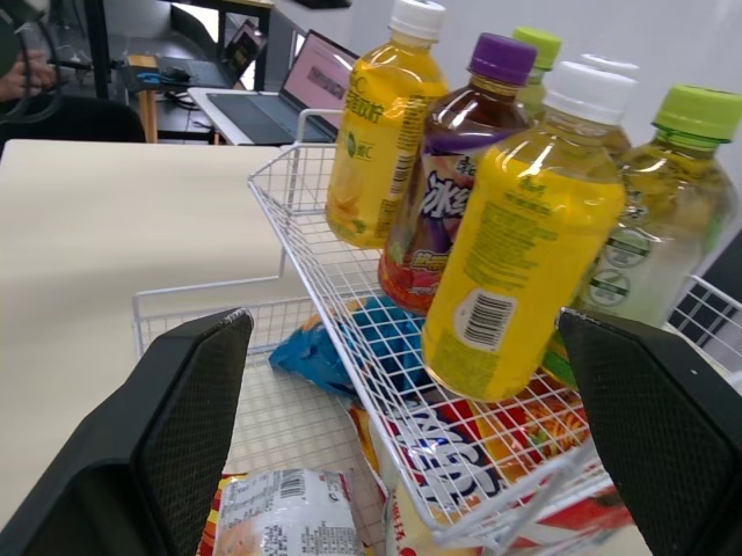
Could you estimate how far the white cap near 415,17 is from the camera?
24.0 centimeters
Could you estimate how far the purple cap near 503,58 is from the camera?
19.8 centimeters
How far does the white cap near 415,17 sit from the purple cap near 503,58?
7.0 centimeters
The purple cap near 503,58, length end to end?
2.7 centimeters
